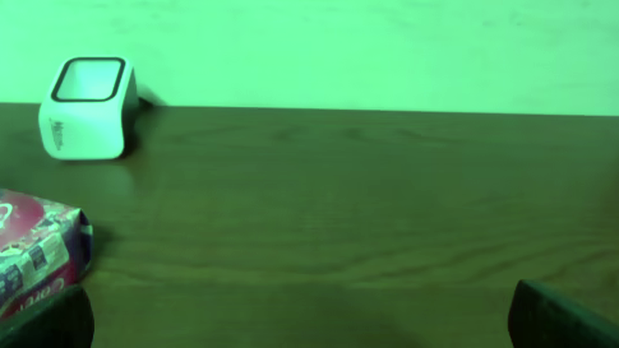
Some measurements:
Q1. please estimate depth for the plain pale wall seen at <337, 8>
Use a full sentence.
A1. The camera sees the plain pale wall seen at <337, 8> at a depth of 55.5 centimetres.

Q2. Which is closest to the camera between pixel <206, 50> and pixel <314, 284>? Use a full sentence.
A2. Weighing pixel <206, 50> against pixel <314, 284> for camera distance, the nearer is pixel <314, 284>.

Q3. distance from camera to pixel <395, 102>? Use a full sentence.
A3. In camera coordinates, pixel <395, 102> has a depth of 63.1 centimetres.

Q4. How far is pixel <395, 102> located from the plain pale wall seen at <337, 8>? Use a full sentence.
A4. Measured in 3D, the distance from pixel <395, 102> to the plain pale wall seen at <337, 8> is 16.5 centimetres.

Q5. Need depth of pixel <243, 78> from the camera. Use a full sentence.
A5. From the viewpoint of this photo, pixel <243, 78> is 59.6 centimetres away.

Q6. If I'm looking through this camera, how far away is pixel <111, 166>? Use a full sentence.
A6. From the lens, pixel <111, 166> is about 45.7 centimetres away.

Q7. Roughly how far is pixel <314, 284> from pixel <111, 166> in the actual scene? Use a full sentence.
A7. distance from pixel <314, 284> to pixel <111, 166> is roughly 27.9 centimetres

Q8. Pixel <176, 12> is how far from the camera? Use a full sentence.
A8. From the lens, pixel <176, 12> is about 54.2 centimetres away.

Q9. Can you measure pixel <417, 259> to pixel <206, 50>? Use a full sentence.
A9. The actual distance between pixel <417, 259> and pixel <206, 50> is close to 40.3 centimetres.

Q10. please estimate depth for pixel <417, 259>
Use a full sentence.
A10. The photo places pixel <417, 259> at a depth of 35.4 centimetres.

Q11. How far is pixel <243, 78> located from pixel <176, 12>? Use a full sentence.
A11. The direct distance between pixel <243, 78> and pixel <176, 12> works out to 12.4 centimetres.

